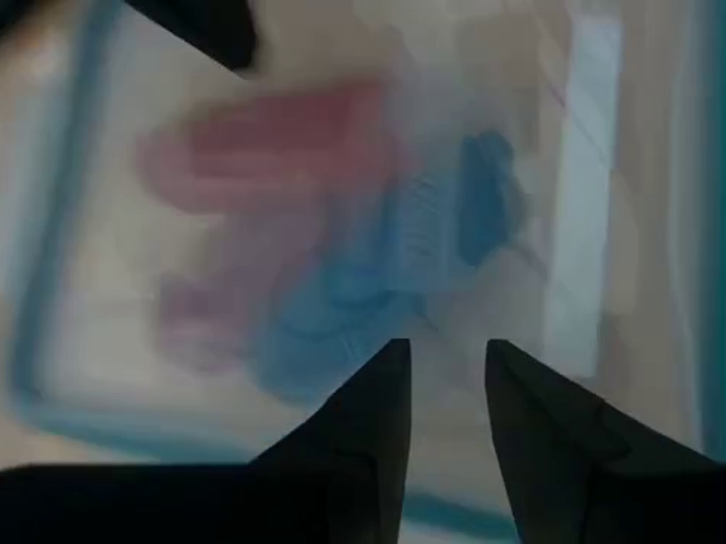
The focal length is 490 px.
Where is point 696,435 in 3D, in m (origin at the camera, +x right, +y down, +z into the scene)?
(0.119, 0.058, 0.162)

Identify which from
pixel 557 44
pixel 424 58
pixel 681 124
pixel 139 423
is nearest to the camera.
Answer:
pixel 681 124

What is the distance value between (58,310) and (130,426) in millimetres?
92

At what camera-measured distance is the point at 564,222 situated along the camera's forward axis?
197mm

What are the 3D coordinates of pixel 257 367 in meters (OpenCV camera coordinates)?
(-0.051, 0.047, 0.246)

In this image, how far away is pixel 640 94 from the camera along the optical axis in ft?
0.628

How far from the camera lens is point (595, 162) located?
0.195 metres

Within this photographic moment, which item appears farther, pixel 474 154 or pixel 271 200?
pixel 271 200

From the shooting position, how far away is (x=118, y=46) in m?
0.331

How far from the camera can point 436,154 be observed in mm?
228

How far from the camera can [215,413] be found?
0.252 meters

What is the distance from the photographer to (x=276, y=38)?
280 millimetres

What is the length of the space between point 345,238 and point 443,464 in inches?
4.42

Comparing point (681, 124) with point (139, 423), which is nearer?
point (681, 124)

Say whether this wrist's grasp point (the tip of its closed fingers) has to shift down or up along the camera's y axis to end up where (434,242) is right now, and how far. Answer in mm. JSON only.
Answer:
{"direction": "up", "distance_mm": 33}

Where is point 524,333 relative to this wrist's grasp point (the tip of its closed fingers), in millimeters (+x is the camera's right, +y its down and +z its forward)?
(46, 5, 87)

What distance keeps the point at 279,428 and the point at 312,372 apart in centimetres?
3.1

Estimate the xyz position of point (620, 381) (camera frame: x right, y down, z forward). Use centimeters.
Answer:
(9.8, 4.2, 17.6)

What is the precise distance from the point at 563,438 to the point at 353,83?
22.7 centimetres

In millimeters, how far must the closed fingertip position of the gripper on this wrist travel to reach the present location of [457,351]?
101

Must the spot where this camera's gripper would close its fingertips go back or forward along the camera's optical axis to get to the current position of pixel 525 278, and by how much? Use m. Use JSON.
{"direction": "forward", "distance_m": 0.091}

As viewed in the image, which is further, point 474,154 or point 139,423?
point 139,423

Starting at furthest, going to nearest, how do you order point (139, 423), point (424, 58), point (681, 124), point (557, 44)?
point (139, 423) > point (424, 58) > point (557, 44) > point (681, 124)

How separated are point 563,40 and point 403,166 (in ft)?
0.297

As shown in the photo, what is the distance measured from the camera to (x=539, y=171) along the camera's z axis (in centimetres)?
20.5

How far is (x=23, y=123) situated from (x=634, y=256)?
0.395m

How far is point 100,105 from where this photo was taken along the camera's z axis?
1.076 ft
